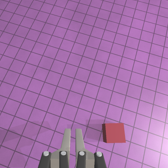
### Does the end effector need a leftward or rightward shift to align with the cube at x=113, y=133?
right

